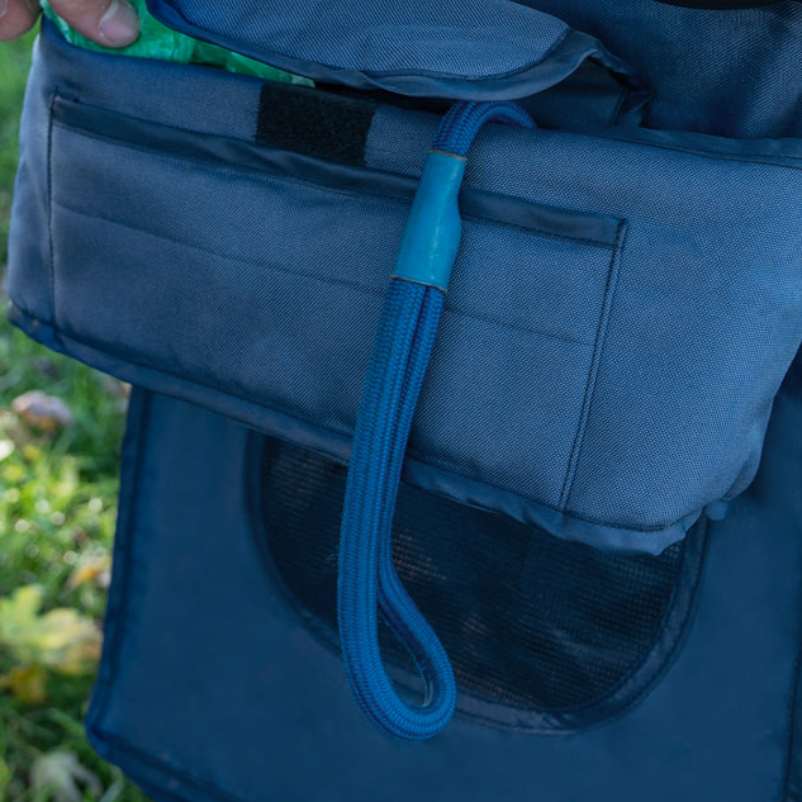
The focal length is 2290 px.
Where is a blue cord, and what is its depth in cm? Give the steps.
Position in the image: (393, 437)
Edge pixels: (375, 719), (452, 105)
Apparent size = sqrt((452 - 375)^2 + (719 - 105)^2) = 619 px
Physical size ≈ 25.1 cm
Distance from the camera = focal length * physical size / apparent size = 2290 * 25.1 / 619 = 92.9 cm
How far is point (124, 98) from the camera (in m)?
1.04
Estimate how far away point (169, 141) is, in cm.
102.8
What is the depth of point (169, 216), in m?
1.02
